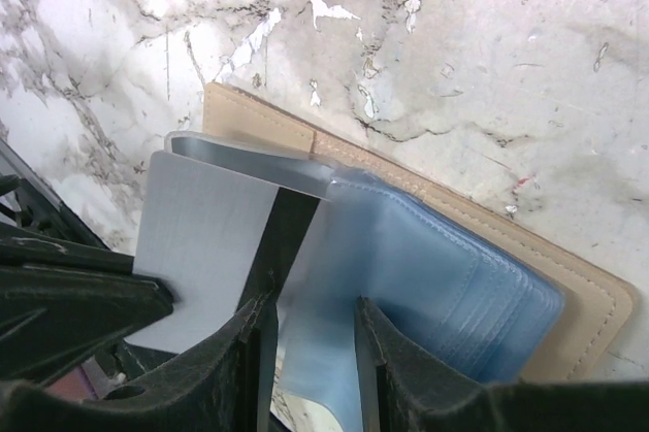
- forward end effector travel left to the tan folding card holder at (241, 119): 7.3 cm.
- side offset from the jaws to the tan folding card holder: 3.0 cm left.
